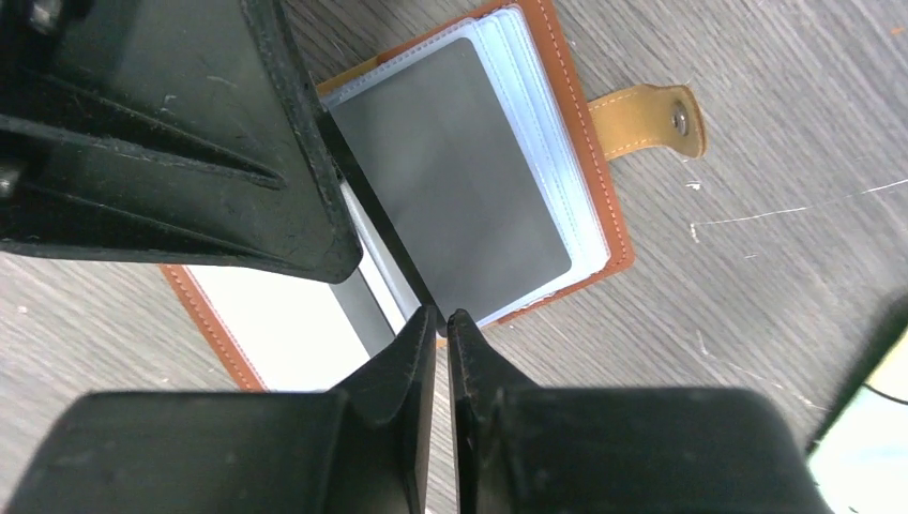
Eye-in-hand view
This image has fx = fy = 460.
How much do the fingers need to go left or right to get in line with the grey card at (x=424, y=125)?
Left 0.4 centimetres.

Quick one: depth of the grey card?
Approximately 14.7 centimetres.

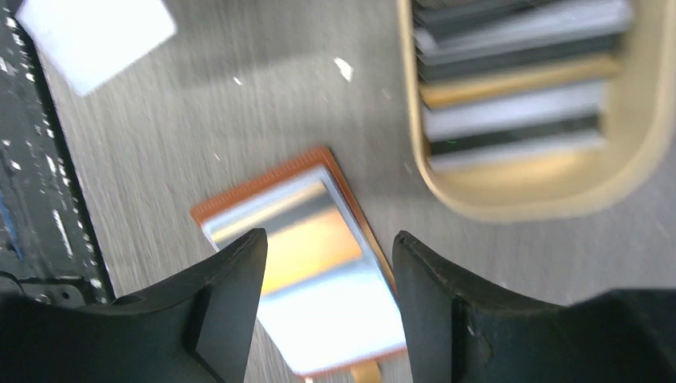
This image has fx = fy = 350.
How much do the fingers need to go left or right to get in line with the oval wooden tray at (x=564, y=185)?
Right 12.0 centimetres.

Quick one: depth of the oval wooden tray?
Approximately 17.3 centimetres.

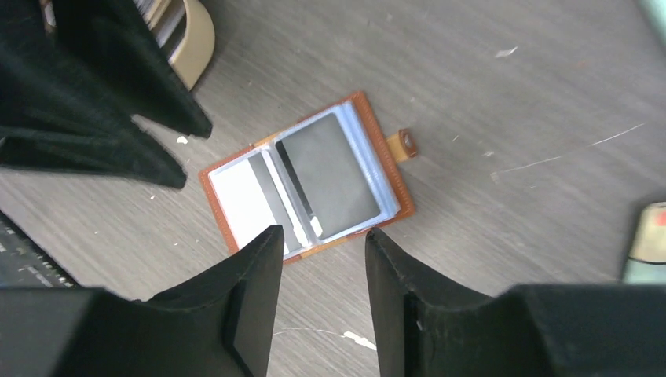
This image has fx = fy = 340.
How much do the fingers need to go left or right to get in line with the card holder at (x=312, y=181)?
Left 0.9 centimetres.

Quick one: depth of the card holder?
Approximately 26.8 centimetres.

